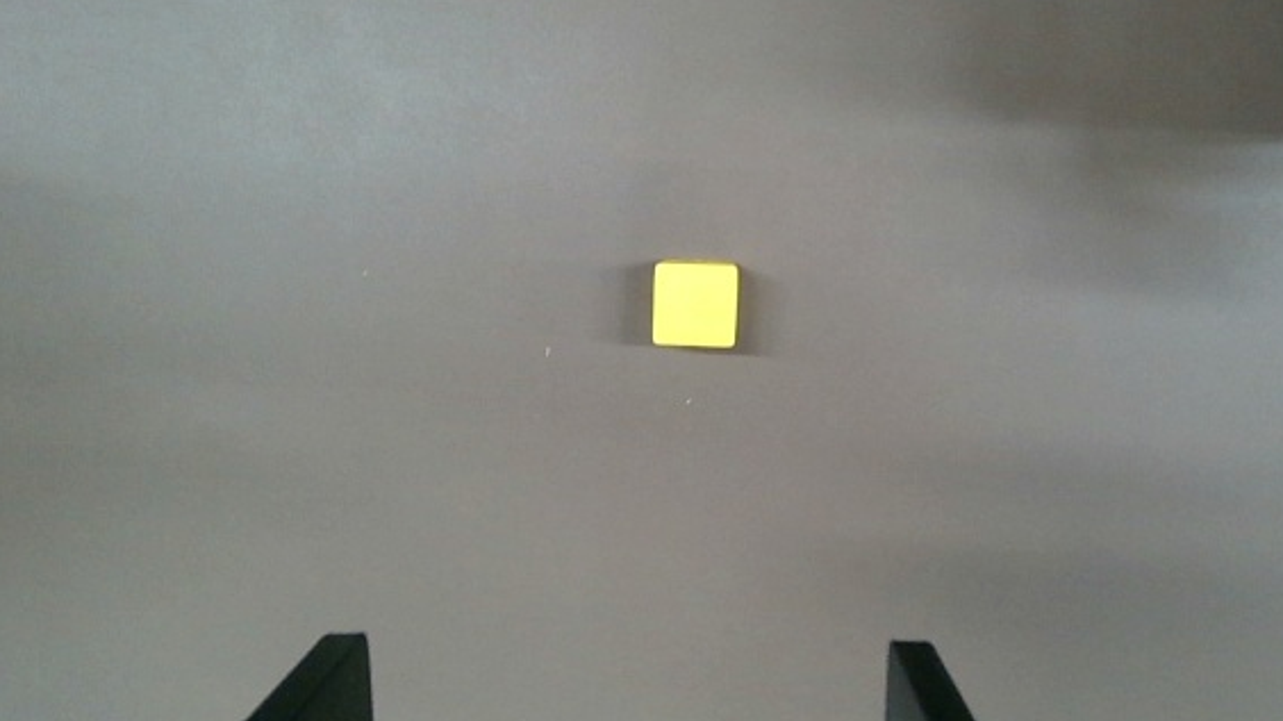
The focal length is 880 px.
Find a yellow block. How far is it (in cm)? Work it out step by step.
Location: (697, 292)
Endpoints: (696, 260), (696, 346)
Size in the image = 346 − 260 = 86 px
Real size ≈ 5.2 cm
Distance = focal length × real size ÷ size in the image = 880 × 5.2 ÷ 86 = 53.2 cm
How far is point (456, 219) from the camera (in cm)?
57.1
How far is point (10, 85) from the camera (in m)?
0.569
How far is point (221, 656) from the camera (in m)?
0.617
